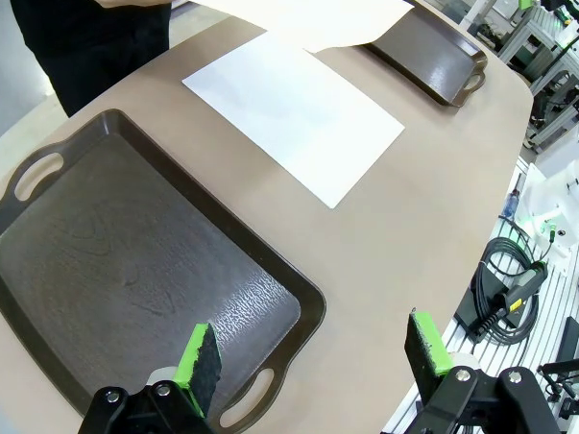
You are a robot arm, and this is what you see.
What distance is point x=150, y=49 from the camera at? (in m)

0.683 metres.

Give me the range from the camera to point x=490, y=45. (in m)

2.225 metres.

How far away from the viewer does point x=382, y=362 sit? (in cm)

39.6 centimetres.

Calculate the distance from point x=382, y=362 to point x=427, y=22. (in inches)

29.3 inches.

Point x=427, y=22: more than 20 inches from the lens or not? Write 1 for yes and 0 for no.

1

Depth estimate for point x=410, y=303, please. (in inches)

17.0 inches.

